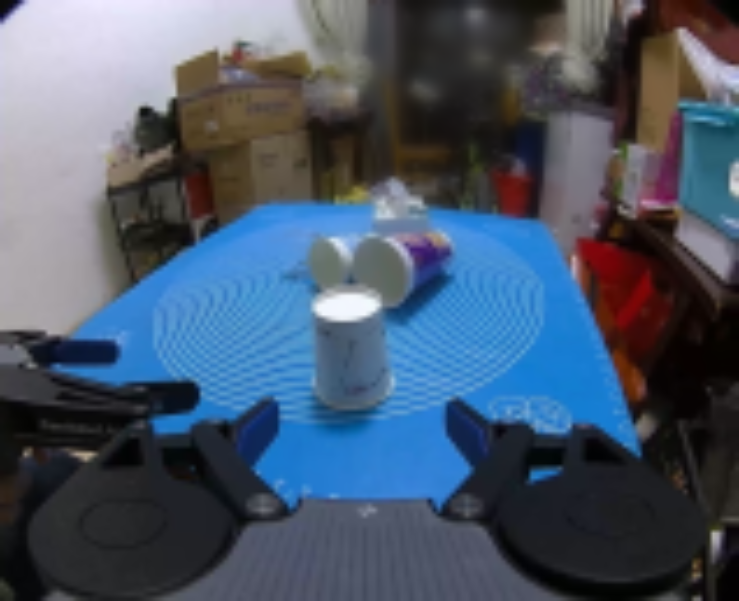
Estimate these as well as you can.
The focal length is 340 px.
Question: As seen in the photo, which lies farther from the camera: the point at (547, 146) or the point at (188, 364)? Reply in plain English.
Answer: The point at (547, 146) lies farther out.

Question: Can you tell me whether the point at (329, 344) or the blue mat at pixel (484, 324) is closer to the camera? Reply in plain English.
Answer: It looks like the point at (329, 344) is nearer.

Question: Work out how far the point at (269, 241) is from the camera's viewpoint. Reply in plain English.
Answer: Approximately 60.2 cm.

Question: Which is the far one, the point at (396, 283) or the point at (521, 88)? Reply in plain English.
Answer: The point at (521, 88) is farther.

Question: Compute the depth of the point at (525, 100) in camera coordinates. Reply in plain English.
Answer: The point at (525, 100) sits about 163.5 cm away.

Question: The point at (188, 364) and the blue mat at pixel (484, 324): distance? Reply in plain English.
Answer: Somewhere around 31.6 cm.

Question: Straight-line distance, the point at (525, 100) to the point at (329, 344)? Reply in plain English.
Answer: They're about 222.1 cm apart.

